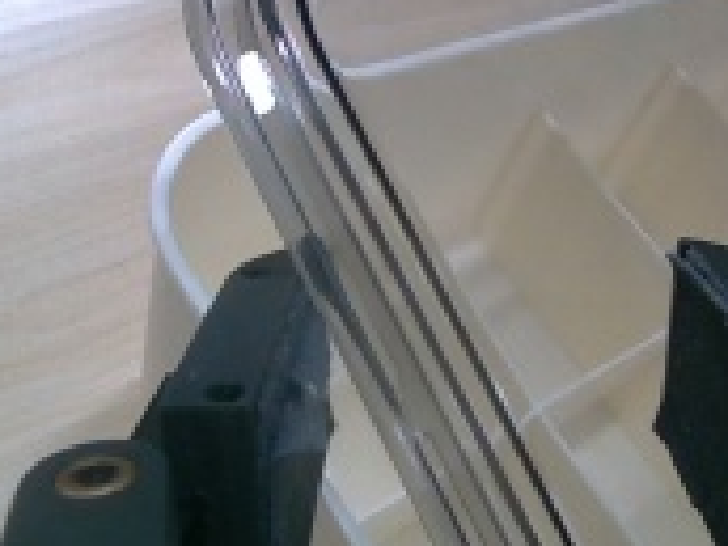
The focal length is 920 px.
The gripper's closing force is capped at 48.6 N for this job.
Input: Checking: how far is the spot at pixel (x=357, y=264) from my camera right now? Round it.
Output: 9cm
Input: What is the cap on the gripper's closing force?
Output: The closing force is capped at 48.6 N.
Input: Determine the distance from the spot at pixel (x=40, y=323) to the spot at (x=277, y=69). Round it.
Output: 13cm
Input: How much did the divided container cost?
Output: The photo can't show what the container cost.
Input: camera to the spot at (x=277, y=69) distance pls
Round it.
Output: 10cm
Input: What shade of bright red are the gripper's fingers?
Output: They're black, not red.
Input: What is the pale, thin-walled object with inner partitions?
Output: It is a container divided into compartments.
